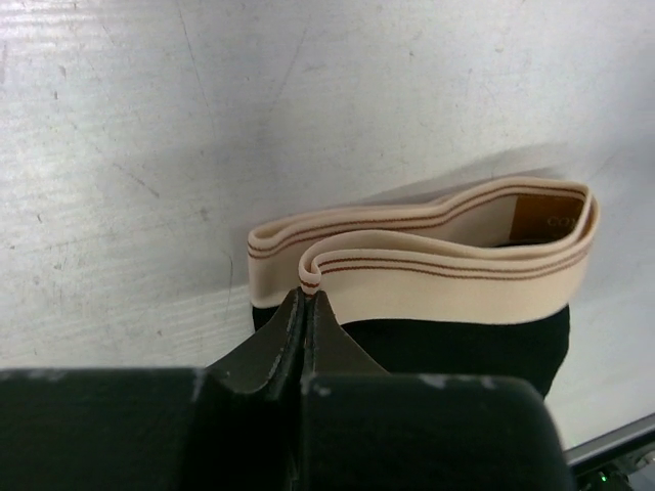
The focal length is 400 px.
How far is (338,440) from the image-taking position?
3.0 cm

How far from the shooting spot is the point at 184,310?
0.154 metres

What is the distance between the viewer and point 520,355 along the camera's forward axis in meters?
0.226

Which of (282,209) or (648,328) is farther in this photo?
(648,328)

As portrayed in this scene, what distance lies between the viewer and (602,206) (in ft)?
0.665

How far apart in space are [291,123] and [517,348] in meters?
0.176

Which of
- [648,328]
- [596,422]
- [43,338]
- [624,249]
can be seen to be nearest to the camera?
[43,338]

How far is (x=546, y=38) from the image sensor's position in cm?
14.3

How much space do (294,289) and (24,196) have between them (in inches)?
3.38

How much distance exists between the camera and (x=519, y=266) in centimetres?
14.1

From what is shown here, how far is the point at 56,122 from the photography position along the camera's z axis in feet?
0.355

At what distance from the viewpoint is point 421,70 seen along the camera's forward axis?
134 mm

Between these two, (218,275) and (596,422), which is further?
(596,422)

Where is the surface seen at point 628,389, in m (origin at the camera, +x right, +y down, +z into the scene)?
(0.264, 0.121, 0.346)

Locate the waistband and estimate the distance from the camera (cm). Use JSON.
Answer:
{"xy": [461, 271], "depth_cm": 14.4}

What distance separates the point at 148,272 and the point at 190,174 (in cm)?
4.0

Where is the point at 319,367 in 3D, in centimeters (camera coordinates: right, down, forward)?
(-0.1, 2.3, 7.8)

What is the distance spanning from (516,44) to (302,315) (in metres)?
0.120
